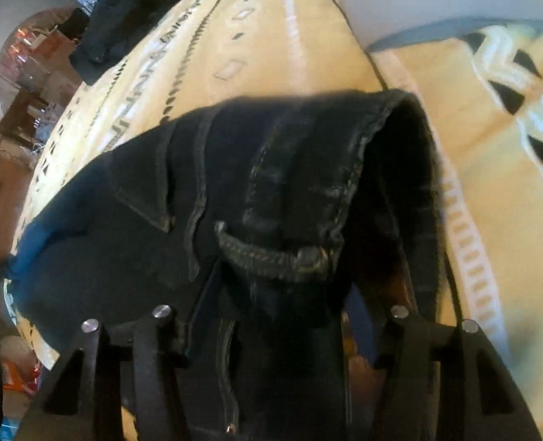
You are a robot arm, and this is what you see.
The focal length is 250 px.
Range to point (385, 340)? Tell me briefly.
About 6.6 cm from the camera.

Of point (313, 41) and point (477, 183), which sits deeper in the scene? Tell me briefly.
Point (313, 41) is further.

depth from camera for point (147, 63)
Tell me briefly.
About 45.2 cm from the camera.

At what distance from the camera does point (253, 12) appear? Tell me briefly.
Around 33.9 cm.

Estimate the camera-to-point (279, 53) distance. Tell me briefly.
I'd say 24.8 cm.

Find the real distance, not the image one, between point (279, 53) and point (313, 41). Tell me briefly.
Just about 4.2 cm.

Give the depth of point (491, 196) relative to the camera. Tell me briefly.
The camera is 10.5 cm from point (491, 196).

